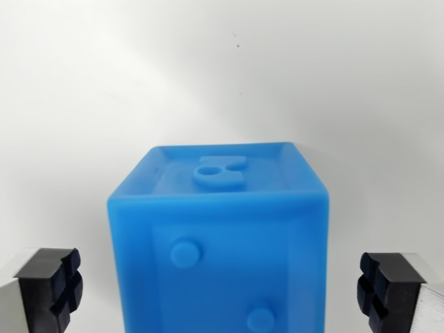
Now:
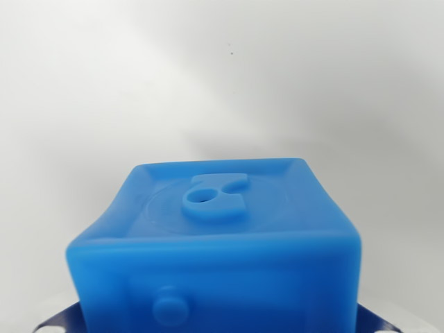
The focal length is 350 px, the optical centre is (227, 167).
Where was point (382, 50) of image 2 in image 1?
[423, 41]
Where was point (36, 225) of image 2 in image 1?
[6, 250]
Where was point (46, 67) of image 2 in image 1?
[13, 63]
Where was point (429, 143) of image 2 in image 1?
out of view
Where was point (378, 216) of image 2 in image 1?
[412, 240]
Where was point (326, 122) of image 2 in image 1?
[352, 129]
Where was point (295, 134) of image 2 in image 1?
[314, 144]
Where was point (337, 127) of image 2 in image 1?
[365, 136]
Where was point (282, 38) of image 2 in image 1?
[300, 27]
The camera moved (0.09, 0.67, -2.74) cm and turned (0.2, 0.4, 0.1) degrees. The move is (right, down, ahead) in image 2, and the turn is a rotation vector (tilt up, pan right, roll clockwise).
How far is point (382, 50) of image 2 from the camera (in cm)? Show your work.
In image 1: (423, 41)
Lens distortion: small
With the camera's turn undone = (423, 41) rotated by (-0.2, -0.4, -0.1) degrees = (419, 43)
Disparity in x = 419 - 382 = 37 px
Pixels from centre = 419 - 227 = 192 px
Depth = (focal length * move right - pixels from centre * move ahead) / disparity = (350 * 0.09 - 192 * (-2.74)) / 37 = (31.5 - (-526.08)) / 37 = 557.58 / 37 = 15.1 cm
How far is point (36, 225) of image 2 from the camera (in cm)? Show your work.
In image 1: (6, 250)
Lens distortion: small
With the camera's turn undone = (6, 250) rotated by (-0.2, -0.4, -0.1) degrees = (3, 252)
Disparity in x = 3 - 36 = -33 px
Pixels from centre = 3 - 227 = -224 px
Depth = (focal length * move right - pixels from centre * move ahead) / disparity = (350 * 0.09 - (-224) * (-2.74)) / (-33) = (31.5 - 613.76) / (-33) = -582.26 / (-33) = 17.6 cm
